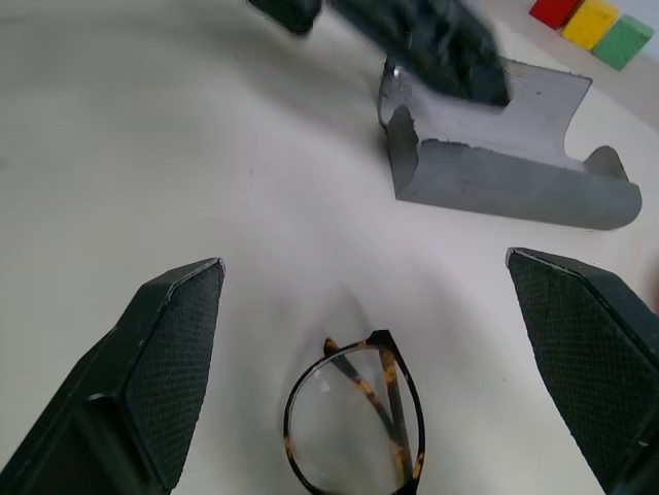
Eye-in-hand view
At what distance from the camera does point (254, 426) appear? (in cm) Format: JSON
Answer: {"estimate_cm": 13.6}
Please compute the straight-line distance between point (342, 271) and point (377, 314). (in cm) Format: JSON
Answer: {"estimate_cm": 2.4}
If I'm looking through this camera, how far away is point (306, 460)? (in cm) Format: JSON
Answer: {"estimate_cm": 13.5}
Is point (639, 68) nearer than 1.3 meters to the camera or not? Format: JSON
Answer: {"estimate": true}
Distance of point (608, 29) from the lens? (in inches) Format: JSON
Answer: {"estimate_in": 18.5}
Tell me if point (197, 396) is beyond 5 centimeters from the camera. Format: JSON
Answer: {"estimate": true}
